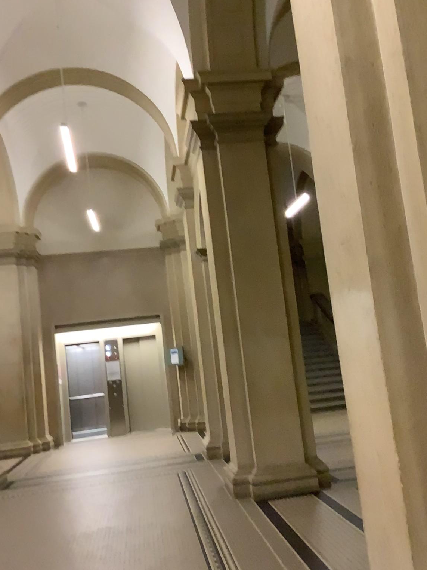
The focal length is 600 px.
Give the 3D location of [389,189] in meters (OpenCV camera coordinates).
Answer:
(0.72, -0.39, 2.42)

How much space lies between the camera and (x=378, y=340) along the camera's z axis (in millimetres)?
2422

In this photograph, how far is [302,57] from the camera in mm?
2794

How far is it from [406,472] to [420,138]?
1.29m

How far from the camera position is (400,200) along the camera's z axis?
7.87 feet

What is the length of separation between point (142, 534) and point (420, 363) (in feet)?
11.6

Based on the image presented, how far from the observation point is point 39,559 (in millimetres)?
4717

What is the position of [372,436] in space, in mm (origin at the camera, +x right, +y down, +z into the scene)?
(681, 646, 2539)

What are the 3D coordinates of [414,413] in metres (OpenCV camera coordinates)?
(0.78, 0.50, 2.29)

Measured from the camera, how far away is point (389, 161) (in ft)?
7.98

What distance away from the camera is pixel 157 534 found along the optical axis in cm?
497

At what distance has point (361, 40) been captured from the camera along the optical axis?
2492 mm

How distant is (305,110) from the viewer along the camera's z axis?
2831 mm

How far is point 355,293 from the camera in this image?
8.16ft
